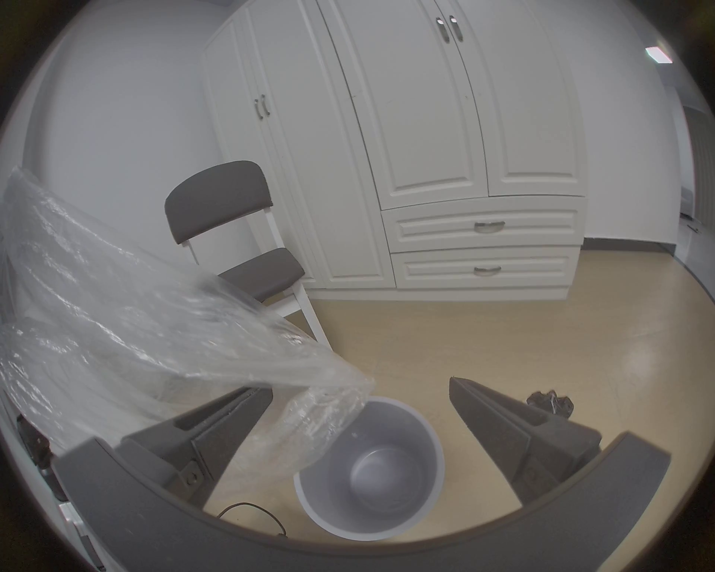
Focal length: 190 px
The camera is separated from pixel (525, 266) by 60.6 cm.
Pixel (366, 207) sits 74.0 cm from the camera.
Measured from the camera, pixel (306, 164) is 71.9 cm away.
